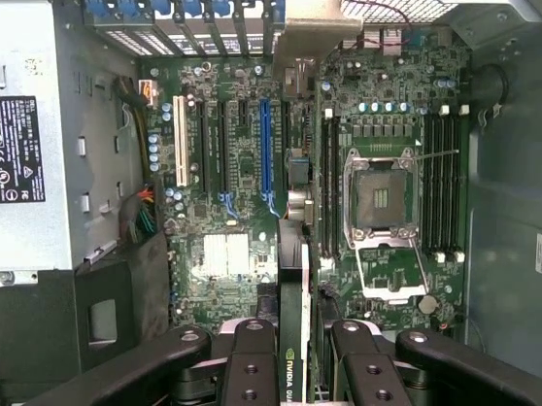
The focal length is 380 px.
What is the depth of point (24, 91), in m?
0.224
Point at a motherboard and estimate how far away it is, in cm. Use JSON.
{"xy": [359, 157], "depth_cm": 38.2}
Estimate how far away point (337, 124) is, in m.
0.377
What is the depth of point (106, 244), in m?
0.288
